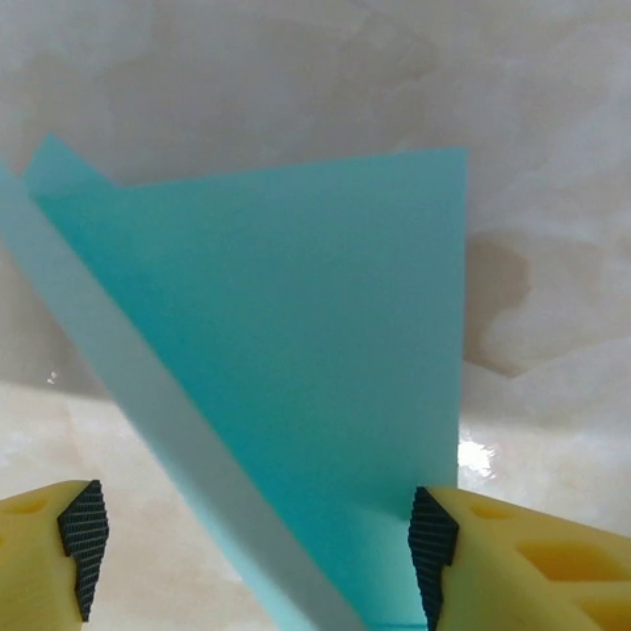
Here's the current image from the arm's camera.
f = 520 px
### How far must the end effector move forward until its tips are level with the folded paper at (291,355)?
0.8in

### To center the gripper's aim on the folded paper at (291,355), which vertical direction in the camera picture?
up

